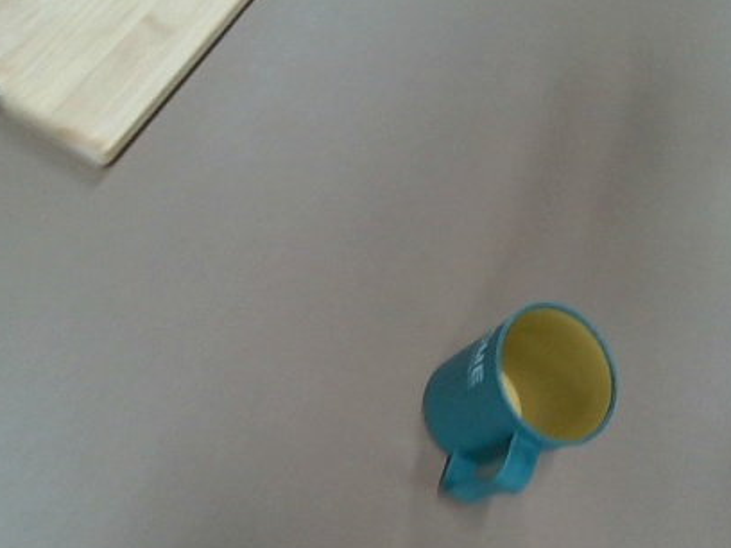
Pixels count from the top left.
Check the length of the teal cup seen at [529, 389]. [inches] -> 4.5 in
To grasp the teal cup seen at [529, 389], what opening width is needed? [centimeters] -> 7.5 cm
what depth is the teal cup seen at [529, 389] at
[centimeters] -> 44.9 cm
